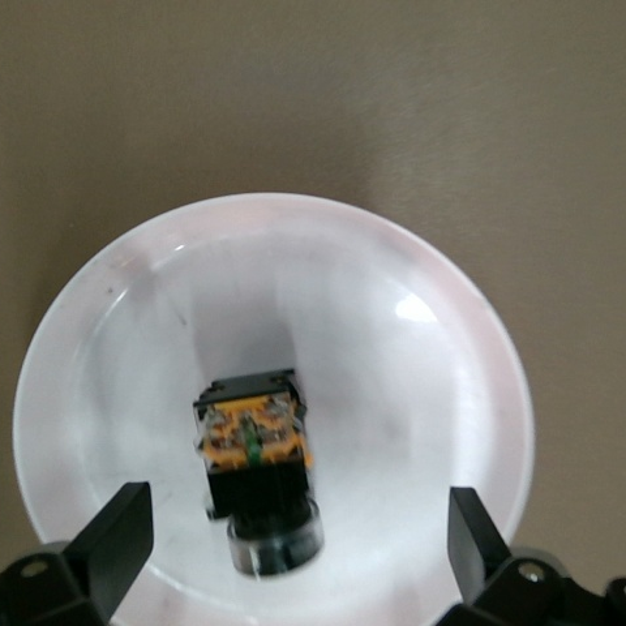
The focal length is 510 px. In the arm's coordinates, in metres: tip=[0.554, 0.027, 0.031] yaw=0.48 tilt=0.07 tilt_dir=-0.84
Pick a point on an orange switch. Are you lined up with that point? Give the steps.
Orange switch: at (254, 450)
Spot straight below the gripper: (306, 485)
Offset right in the image ≈ -0.016 m
Offset up in the image ≈ 0.014 m
Image right, in the arm's axes = (cos(yaw), sin(yaw)) = (cos(0.48), sin(0.48)) = (0.887, 0.462)
Image up, in the arm's axes = (-sin(yaw), cos(yaw)) = (-0.462, 0.887)
Move = offset right × image right + offset up × image up = -0.016 × (0.887, 0.462) + 0.014 × (-0.462, 0.887) = (-0.021, 0.005) m
Target = tip + move = (0.554, 0.027) + (-0.021, 0.005) = (0.533, 0.032) m
Distance to move = √((-0.021)² + 0.005²) = 0.022 m
Lined up (within 0.02 m)? 0.022 ≥ 0.02, so no
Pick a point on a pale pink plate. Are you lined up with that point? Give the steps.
Pale pink plate: at (440, 299)
Spot straight below the gripper: (306, 485)
Offset right in the image ≈ 0.048 m
Offset up in the image ≈ 0.061 m
Image right, in the arm's axes = (cos(yaw), sin(yaw)) = (cos(0.48), sin(0.48)) = (0.887, 0.462)
Image up, in the arm's axes = (-sin(yaw), cos(yaw)) = (-0.462, 0.887)
Move = offset right × image right + offset up × image up = 0.048 × (0.887, 0.462) + 0.061 × (-0.462, 0.887) = (0.014, 0.076) m
Target = tip + move = (0.554, 0.027) + (0.014, 0.076) = (0.568, 0.103) m
Distance to move = √(0.014² + 0.076²) = 0.077 m
Lined up (within 0.02 m)? 0.077 ≥ 0.02, so no
